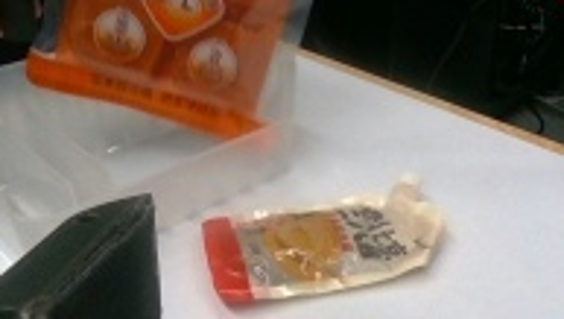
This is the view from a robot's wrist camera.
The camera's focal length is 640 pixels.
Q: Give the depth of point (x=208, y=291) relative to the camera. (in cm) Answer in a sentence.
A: From the lens, point (x=208, y=291) is about 39.8 centimeters away.
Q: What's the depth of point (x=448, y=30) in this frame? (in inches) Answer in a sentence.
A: The range from the camera to point (x=448, y=30) is 66.7 inches.
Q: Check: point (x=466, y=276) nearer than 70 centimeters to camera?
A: Yes.
